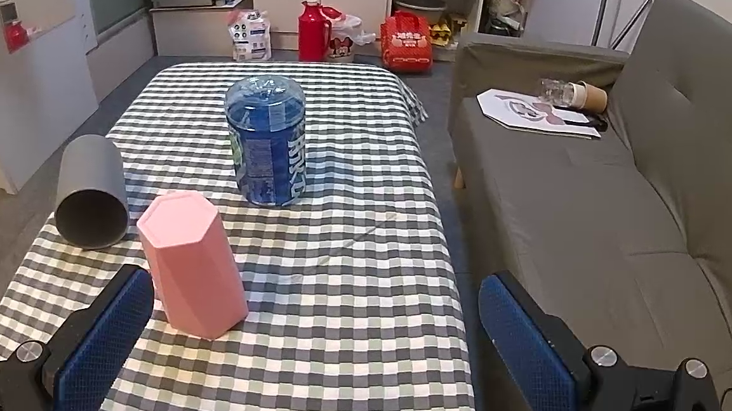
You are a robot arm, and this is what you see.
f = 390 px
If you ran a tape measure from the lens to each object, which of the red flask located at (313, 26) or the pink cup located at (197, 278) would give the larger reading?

the red flask

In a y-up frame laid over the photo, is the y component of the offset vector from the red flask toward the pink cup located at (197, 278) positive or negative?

negative

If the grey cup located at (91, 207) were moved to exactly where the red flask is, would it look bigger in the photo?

no

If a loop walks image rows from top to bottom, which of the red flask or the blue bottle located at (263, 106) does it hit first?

the red flask

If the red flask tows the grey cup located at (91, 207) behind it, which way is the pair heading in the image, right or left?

right

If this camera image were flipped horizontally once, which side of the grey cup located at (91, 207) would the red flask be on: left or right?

left

